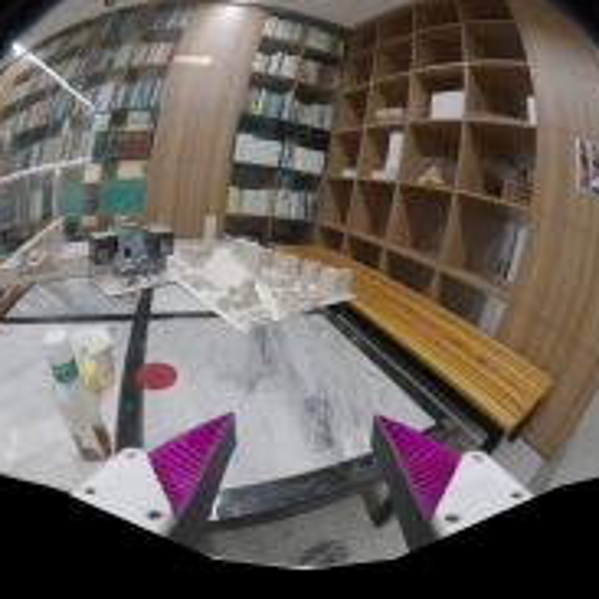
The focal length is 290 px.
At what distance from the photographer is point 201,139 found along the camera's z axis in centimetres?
210.3

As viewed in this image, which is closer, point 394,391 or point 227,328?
point 394,391

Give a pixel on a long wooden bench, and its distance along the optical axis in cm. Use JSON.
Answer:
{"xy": [436, 345], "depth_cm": 105.1}

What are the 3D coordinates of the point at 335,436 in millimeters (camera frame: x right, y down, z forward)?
(63, 240, 458)

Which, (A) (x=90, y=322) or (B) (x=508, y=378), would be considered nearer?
(A) (x=90, y=322)

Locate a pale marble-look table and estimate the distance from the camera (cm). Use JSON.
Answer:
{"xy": [283, 387], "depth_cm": 57.1}

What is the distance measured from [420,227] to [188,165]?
6.636 ft

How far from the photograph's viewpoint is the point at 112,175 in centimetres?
195.7

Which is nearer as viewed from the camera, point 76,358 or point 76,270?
point 76,358

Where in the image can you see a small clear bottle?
(80, 391)

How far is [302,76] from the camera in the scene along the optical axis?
2.19 meters

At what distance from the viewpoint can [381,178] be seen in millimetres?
2075

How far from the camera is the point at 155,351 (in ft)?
1.97

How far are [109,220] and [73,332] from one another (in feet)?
7.14

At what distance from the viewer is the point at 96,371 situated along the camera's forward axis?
42.2 cm

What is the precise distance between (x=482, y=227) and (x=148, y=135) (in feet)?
9.00

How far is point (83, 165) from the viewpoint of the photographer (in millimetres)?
1741

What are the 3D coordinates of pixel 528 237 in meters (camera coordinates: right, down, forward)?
(1.115, -0.319, 1.031)

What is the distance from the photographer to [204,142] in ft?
6.97

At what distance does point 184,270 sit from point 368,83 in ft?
7.50
